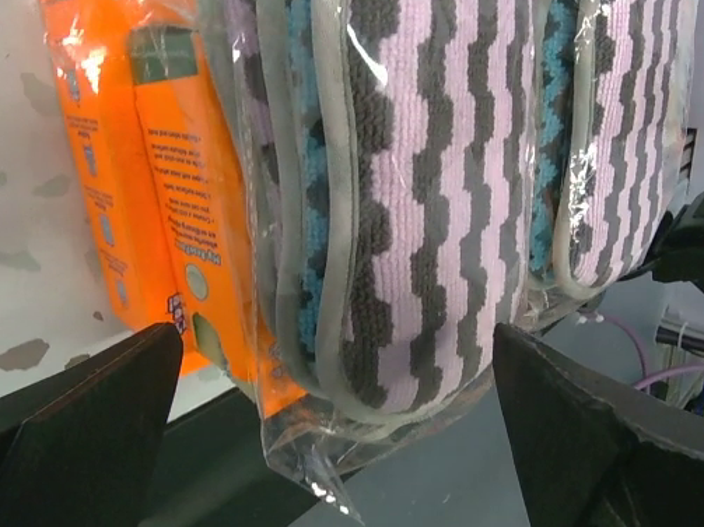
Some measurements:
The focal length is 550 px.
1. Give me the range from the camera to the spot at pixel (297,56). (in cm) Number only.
11.6
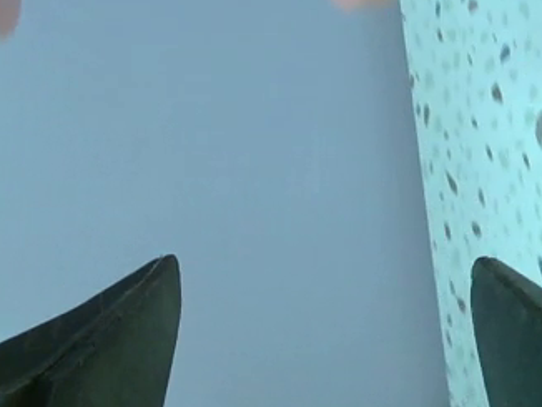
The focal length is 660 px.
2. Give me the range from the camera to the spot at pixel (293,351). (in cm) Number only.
80.9
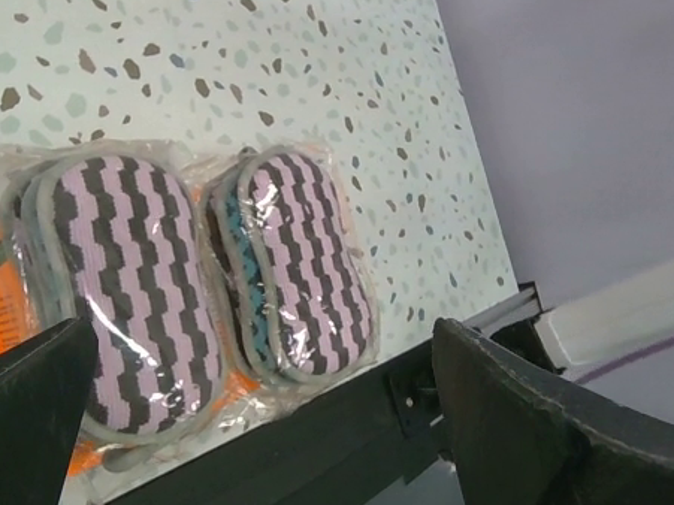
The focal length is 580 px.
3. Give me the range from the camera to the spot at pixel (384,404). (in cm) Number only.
62.0
